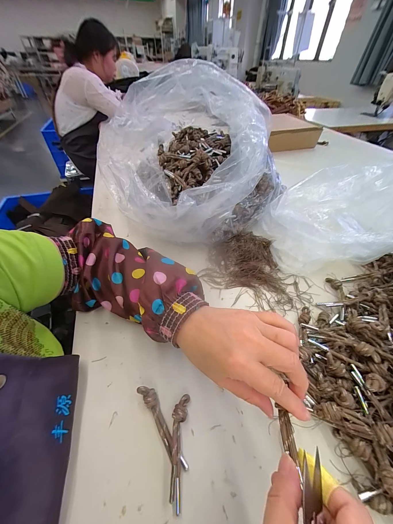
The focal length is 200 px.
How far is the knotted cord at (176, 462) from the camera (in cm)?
21.1
